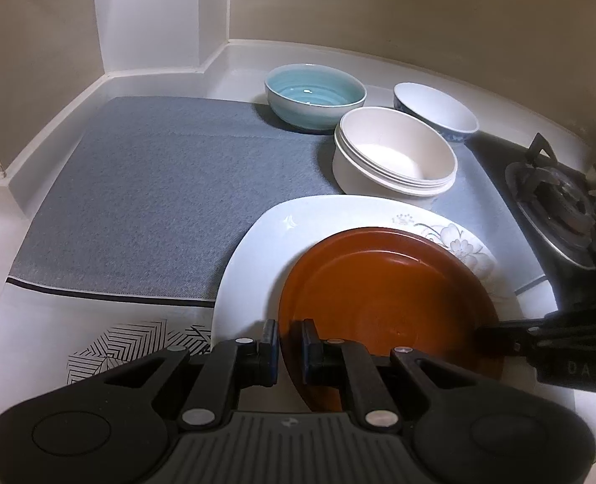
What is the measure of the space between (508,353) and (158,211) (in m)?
0.287

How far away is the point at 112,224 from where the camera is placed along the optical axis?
239mm

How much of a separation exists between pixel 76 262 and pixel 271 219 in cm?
16.7

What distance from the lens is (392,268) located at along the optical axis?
0.203 m

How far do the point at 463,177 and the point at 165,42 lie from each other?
0.422m

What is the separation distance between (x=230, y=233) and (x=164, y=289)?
7.2 centimetres

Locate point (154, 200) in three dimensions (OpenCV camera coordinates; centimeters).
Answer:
(-13.1, -3.9, 26.3)

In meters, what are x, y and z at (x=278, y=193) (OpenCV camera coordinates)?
(-0.018, -0.045, 0.288)

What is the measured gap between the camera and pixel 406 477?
0.041 meters

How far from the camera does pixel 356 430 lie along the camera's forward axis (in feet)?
0.178

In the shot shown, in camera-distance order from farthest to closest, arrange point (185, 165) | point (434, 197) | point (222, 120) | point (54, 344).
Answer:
point (222, 120) → point (185, 165) → point (434, 197) → point (54, 344)

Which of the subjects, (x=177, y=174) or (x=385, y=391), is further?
(x=177, y=174)

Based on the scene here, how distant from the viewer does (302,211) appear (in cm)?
22.0

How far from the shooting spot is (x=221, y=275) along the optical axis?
0.741ft

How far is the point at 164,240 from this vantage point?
0.780ft

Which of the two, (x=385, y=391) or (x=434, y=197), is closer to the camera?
(x=385, y=391)

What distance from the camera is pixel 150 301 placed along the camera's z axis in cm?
20.2

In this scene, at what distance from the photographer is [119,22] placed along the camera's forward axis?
286mm

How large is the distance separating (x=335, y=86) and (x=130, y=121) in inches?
10.55

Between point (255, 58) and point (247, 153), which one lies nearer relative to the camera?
point (247, 153)

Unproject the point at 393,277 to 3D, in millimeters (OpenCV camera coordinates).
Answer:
(63, 23, 199)

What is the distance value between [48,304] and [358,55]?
548mm

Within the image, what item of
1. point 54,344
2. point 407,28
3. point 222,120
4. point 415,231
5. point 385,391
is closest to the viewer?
point 385,391
